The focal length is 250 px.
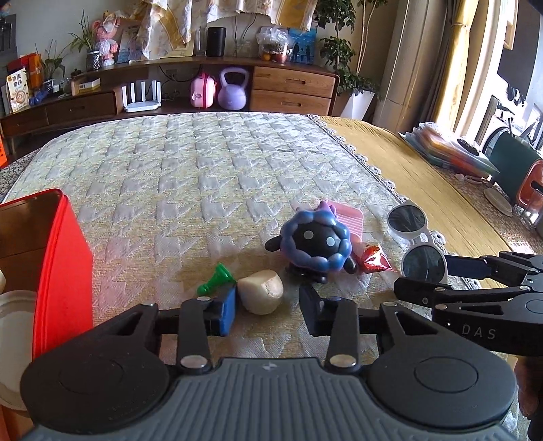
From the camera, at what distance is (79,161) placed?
268 millimetres

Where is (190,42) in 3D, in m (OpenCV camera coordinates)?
(-0.494, -1.160, 1.240)

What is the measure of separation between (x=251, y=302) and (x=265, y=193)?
0.445 ft

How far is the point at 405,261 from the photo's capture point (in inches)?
7.85

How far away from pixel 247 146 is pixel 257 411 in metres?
0.329

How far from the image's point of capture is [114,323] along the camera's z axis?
7.1 centimetres

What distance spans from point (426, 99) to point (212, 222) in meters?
1.713

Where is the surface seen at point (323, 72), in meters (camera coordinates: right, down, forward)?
(0.335, -0.932, 1.312)

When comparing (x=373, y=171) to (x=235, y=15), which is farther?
(x=235, y=15)

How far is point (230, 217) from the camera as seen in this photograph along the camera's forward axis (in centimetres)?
22.5

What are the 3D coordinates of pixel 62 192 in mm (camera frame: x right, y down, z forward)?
(-138, -22, 128)

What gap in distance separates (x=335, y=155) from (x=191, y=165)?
20.1cm

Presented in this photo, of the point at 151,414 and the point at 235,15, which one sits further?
the point at 235,15

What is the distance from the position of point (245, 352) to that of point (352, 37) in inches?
71.24

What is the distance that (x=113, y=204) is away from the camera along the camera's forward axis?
0.218 m

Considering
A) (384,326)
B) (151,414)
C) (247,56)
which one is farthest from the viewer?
(247,56)

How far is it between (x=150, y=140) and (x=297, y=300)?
0.302 metres

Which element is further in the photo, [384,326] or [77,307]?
[77,307]

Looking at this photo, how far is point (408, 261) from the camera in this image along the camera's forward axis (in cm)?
19.7

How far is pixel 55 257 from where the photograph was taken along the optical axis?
0.326 feet

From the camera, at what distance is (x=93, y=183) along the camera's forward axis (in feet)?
0.784

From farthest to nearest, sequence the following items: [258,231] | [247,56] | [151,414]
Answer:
1. [247,56]
2. [258,231]
3. [151,414]

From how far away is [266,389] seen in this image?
49mm
